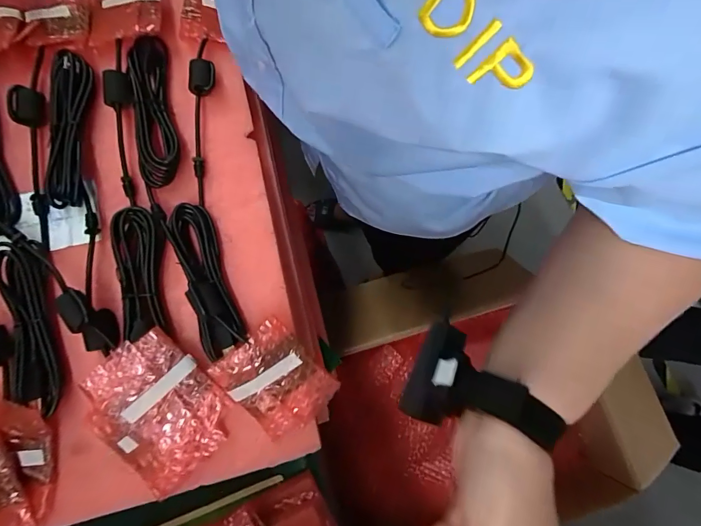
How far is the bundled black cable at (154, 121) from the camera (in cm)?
36.5
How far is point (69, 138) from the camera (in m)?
0.344
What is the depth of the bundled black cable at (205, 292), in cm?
32.9
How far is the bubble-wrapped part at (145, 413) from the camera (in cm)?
30.7
